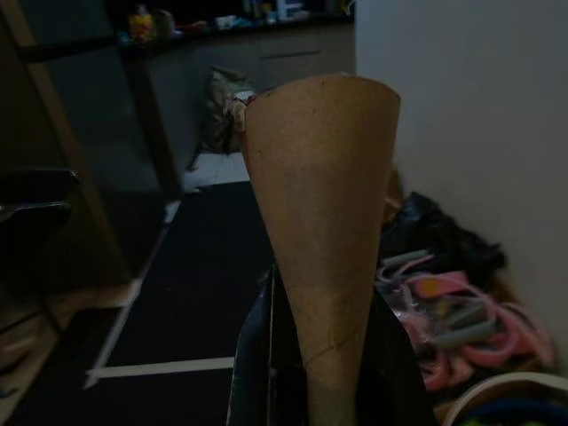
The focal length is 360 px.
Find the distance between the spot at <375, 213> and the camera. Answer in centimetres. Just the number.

6.5

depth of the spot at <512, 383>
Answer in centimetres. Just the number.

54.6

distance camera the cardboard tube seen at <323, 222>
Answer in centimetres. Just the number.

6.1

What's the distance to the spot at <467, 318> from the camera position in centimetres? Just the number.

63.6

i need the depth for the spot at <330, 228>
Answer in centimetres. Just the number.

6.1

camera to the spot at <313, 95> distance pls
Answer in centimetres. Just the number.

6.0

